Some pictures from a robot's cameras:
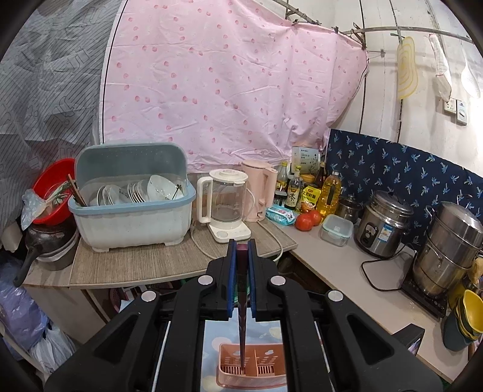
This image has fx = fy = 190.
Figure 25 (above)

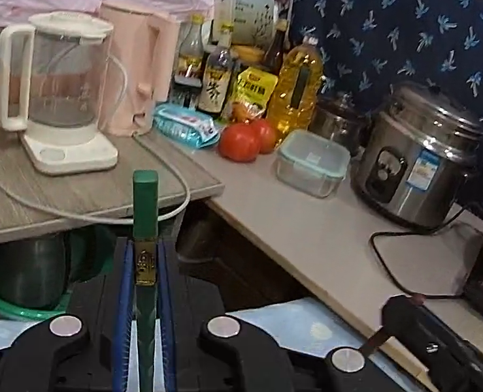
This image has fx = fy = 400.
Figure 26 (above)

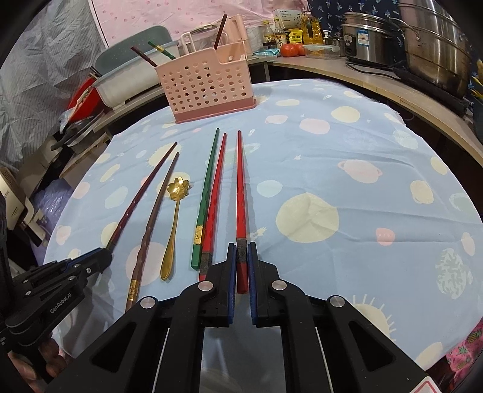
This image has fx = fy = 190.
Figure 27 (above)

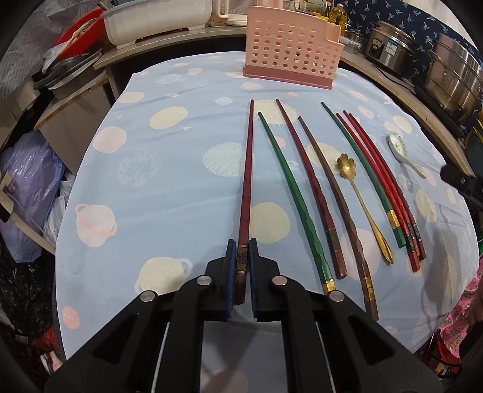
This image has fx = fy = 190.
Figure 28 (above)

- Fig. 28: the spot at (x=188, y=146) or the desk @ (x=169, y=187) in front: the desk @ (x=169, y=187)
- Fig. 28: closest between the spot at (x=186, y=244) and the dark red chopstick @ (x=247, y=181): the spot at (x=186, y=244)
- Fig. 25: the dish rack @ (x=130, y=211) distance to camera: 43 cm
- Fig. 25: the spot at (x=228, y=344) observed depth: 23 cm
